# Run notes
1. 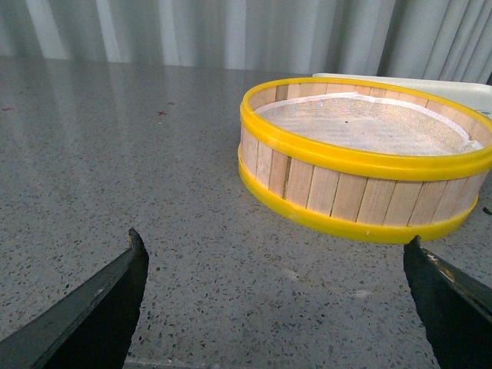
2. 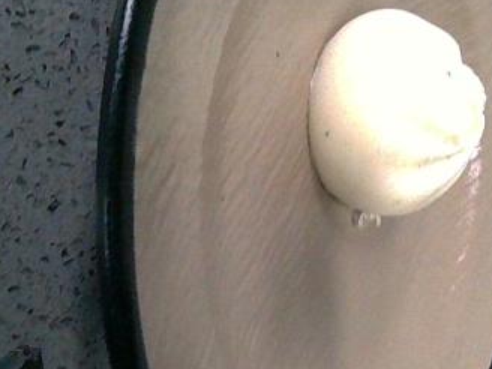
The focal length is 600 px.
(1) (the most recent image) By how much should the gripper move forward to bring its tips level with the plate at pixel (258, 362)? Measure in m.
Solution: 0.038 m
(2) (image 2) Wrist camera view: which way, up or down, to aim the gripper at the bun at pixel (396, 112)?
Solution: up
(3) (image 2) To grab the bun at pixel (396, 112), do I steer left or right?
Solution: right
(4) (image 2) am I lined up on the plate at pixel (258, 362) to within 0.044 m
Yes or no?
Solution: yes
